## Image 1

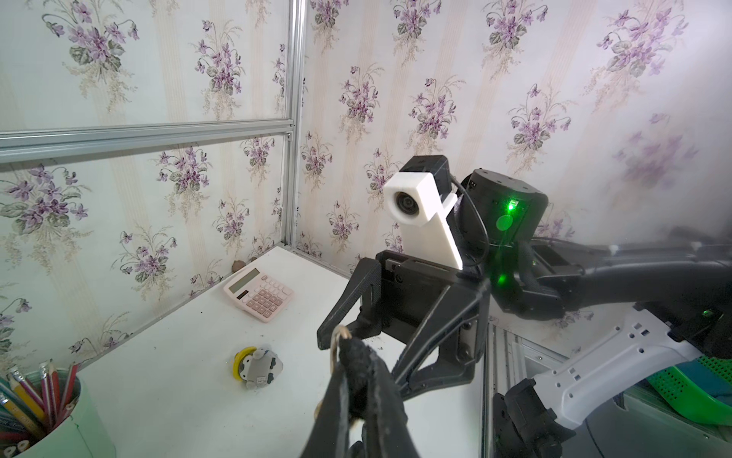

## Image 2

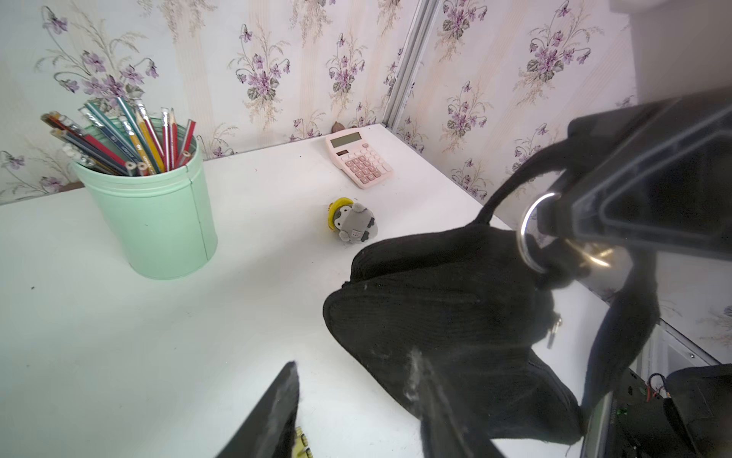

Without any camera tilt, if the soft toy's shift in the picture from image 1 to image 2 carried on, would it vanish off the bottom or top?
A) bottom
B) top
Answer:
B
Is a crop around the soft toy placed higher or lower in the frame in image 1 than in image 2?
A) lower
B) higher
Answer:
A
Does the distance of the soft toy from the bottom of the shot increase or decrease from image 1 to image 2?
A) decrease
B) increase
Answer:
B
